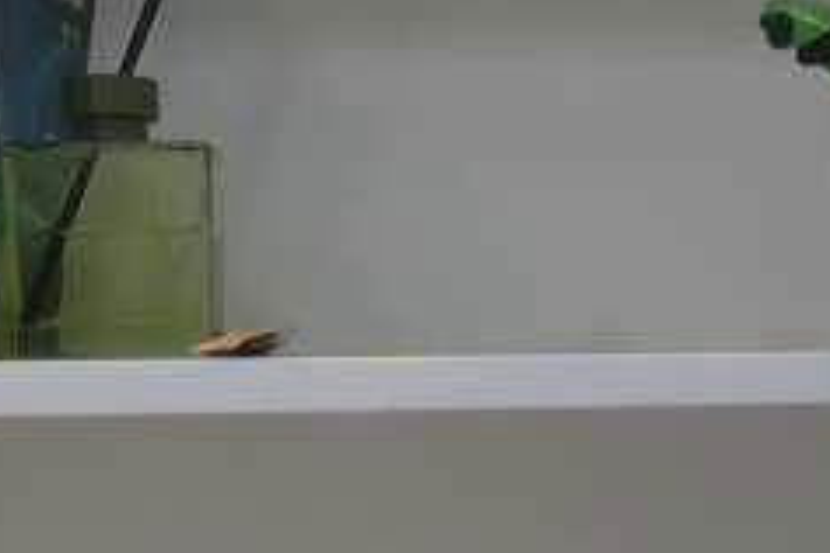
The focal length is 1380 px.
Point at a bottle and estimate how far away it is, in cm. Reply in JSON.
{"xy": [106, 208], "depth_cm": 56.5}
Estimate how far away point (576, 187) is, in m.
0.709
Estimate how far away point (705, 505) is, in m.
0.723
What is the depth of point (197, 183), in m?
0.564
